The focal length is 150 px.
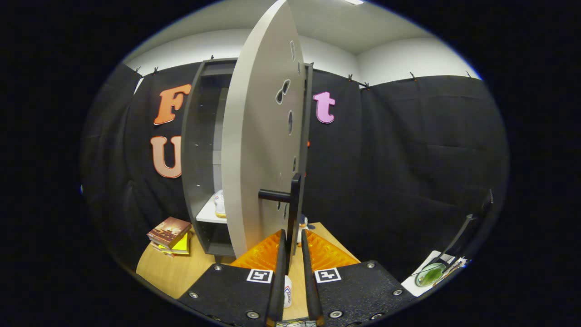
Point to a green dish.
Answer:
(430, 274)

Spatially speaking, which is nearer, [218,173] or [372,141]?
[218,173]

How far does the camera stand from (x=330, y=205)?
3.624 feet

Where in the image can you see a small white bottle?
(287, 290)

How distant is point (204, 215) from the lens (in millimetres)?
426

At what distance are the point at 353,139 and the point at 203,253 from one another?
4.208ft

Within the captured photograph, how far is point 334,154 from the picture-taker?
1.046 m

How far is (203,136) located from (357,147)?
3.399 feet

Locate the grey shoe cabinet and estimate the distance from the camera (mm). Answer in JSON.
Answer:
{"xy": [199, 150], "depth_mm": 462}

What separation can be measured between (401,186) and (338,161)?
514 mm

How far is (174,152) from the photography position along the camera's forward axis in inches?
25.92

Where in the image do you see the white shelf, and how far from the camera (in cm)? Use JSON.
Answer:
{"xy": [206, 214], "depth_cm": 43.3}

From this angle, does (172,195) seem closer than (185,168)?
No

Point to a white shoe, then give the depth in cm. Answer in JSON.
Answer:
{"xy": [220, 203], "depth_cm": 43.1}

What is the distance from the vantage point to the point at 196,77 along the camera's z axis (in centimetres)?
28.9

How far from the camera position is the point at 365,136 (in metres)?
1.080

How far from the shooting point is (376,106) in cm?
94.4

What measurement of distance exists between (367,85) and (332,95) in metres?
0.408

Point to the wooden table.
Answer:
(172, 272)

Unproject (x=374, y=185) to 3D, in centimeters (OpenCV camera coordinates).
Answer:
(61.4, 14.1, 101.9)

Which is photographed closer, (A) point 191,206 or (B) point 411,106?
(A) point 191,206

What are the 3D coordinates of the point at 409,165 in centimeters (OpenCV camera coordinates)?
(74.6, -3.3, 75.3)

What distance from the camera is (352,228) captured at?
1.183 meters
